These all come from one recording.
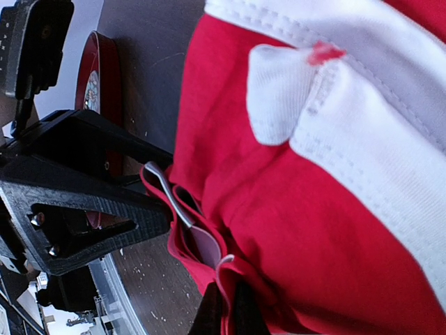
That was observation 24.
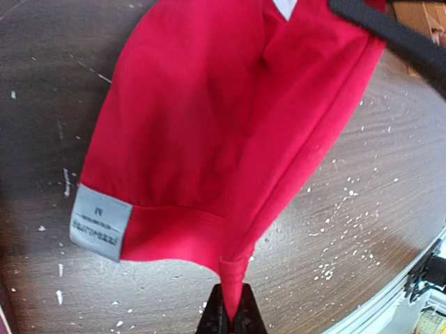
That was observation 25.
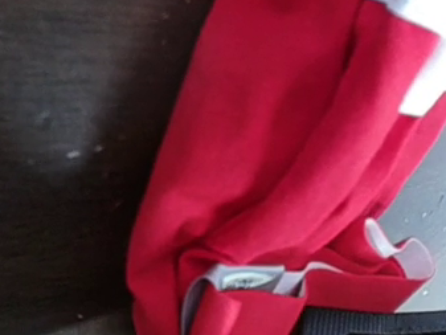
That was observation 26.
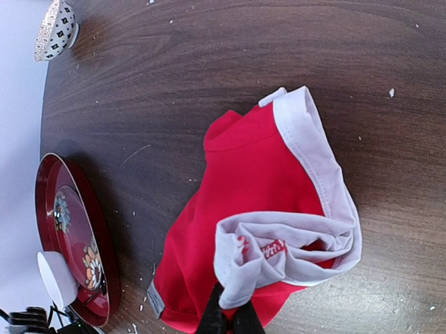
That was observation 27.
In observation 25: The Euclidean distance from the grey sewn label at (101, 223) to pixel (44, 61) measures 10.0 centimetres.
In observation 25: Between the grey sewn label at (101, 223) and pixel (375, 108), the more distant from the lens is pixel (375, 108).
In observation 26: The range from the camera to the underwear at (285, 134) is 8.8 centimetres.
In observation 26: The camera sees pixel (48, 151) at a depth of 7.7 centimetres.
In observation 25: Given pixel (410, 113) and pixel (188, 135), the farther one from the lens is pixel (410, 113).
